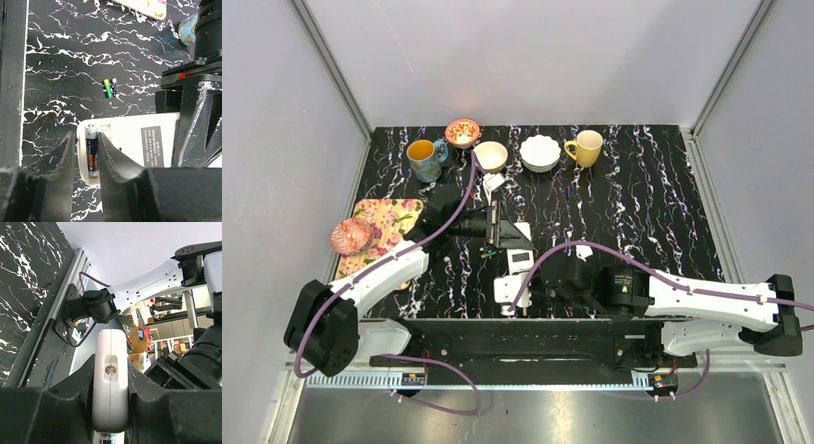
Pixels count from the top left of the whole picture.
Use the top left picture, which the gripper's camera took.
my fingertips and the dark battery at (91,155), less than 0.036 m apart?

Yes.

